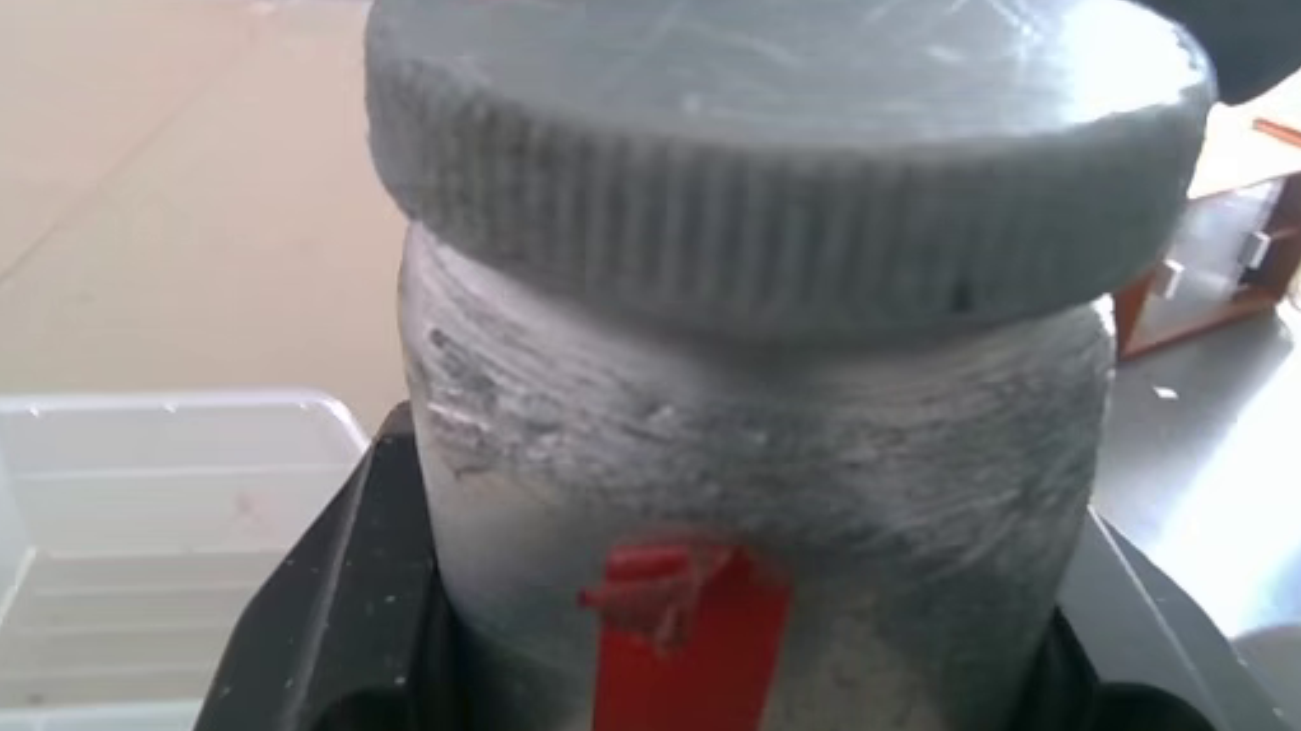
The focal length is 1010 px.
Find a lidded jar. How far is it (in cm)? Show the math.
Location: (752, 574)
Edges: (418, 432), (1096, 432)
Size in pixels = 1096 - 418 = 678 px
Physical size ≈ 4.0 cm
Distance from the camera = focal length × physical size / size in pixels = 1010 × 4.0 / 678 = 6.0 cm
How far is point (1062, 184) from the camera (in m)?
0.052
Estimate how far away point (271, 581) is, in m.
0.067
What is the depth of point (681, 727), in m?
0.059
